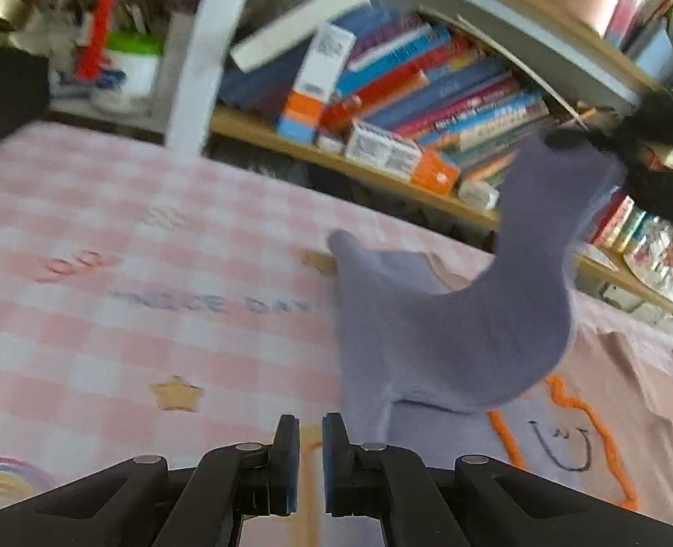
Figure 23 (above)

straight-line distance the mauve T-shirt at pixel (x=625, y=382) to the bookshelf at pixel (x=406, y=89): 434 millimeters.
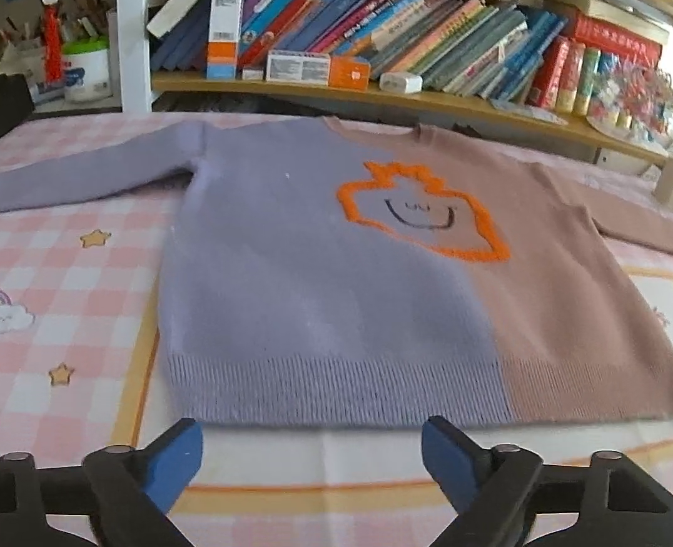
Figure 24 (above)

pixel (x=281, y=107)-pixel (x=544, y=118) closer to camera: Pixel (x=544, y=118).
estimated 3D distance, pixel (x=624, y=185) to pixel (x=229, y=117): 590 millimeters.
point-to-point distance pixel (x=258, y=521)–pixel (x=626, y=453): 210 millimeters.
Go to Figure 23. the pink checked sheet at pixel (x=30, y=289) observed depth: 248 millimeters.
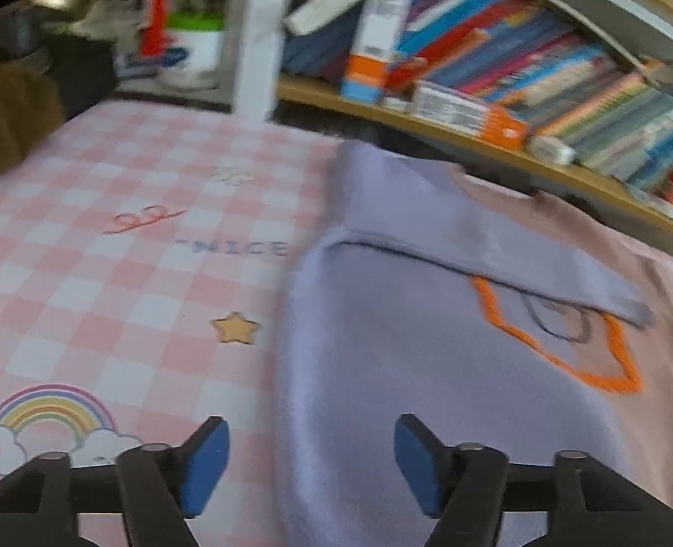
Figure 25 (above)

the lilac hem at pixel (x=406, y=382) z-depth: 234 millimeters.
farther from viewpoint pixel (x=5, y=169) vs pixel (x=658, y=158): Pixel (x=658, y=158).
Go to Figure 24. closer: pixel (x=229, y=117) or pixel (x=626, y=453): Pixel (x=626, y=453).
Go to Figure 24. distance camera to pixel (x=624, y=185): 621 millimeters.
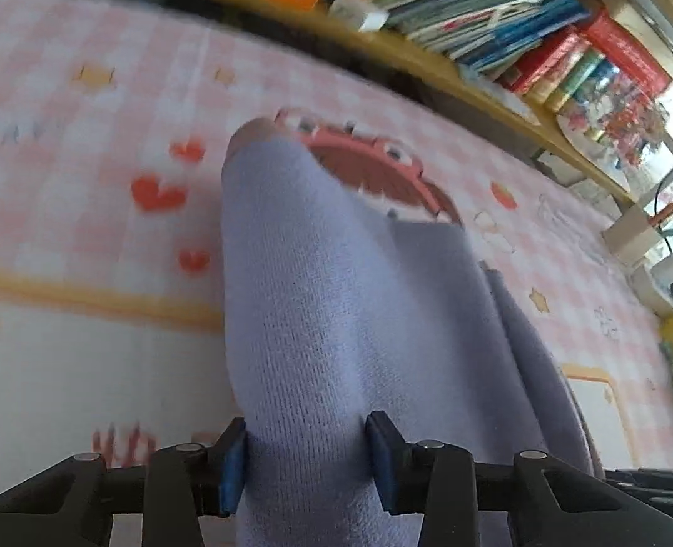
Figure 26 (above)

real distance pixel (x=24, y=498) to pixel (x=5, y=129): 251 millimeters.
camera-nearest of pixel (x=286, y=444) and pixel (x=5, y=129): Pixel (x=286, y=444).
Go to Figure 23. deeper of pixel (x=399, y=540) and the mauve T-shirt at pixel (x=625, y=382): The mauve T-shirt at pixel (x=625, y=382).
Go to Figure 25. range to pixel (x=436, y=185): 447 millimeters.
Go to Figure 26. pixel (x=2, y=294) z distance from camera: 173 millimeters.
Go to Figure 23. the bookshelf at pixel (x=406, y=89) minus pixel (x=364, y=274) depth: 184 millimeters.
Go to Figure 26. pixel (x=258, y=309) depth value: 141 millimeters.
